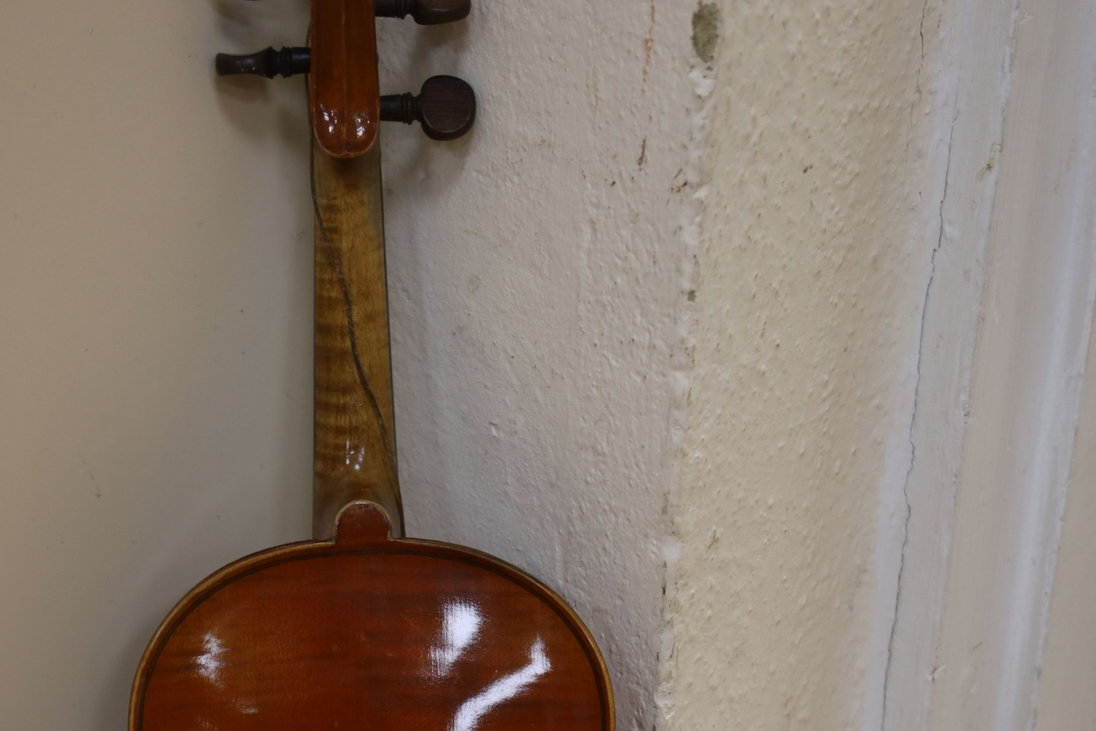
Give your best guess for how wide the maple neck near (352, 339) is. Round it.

3 centimeters

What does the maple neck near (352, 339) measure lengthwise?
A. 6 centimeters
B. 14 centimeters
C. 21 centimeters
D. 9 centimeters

B

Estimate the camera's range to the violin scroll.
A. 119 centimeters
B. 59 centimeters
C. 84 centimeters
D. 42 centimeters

C

